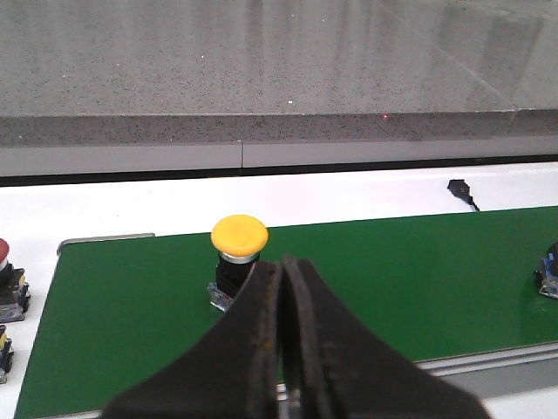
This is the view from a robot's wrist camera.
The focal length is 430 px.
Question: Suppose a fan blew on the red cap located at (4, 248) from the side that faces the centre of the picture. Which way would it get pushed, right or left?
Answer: left

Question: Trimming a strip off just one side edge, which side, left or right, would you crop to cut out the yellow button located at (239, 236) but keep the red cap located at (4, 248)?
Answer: right

